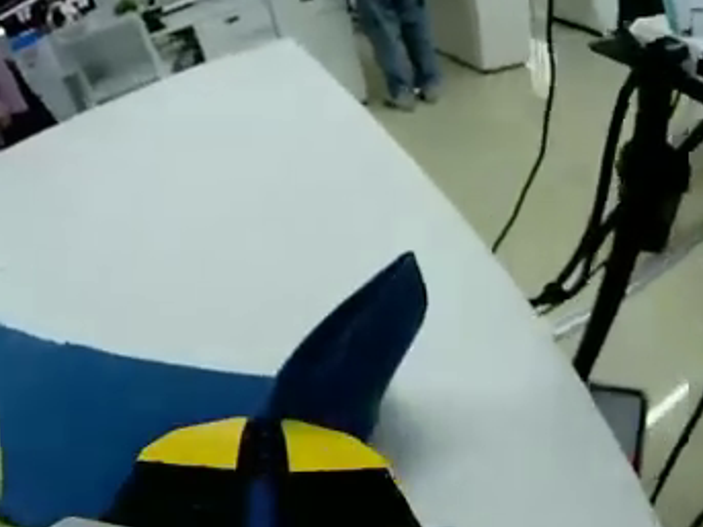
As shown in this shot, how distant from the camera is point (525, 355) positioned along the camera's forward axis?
229 millimetres

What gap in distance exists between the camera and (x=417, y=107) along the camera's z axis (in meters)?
2.252

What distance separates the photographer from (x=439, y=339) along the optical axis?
24.9cm

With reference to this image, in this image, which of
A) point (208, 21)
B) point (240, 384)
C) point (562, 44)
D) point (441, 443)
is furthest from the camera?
point (562, 44)

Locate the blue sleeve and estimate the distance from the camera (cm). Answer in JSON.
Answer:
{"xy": [343, 349], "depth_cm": 13.9}

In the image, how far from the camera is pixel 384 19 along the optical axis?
6.189 feet

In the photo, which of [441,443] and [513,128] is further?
[513,128]

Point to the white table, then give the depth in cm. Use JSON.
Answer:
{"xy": [189, 226], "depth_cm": 38.1}

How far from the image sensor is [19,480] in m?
0.188

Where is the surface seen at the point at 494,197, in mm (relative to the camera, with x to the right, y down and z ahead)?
(551, -232, 1577)

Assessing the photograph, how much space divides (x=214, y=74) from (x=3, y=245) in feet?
1.745

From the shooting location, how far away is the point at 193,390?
24.3cm

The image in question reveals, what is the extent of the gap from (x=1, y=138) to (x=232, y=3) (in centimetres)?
133.5

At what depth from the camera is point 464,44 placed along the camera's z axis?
8.190 feet

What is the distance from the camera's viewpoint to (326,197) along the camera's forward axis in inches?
14.85

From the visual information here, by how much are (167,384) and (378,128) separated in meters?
0.340

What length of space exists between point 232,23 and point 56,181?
1.783 metres

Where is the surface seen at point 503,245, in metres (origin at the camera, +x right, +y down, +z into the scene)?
(0.509, -0.051, 1.391)

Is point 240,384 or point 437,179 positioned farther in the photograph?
point 437,179
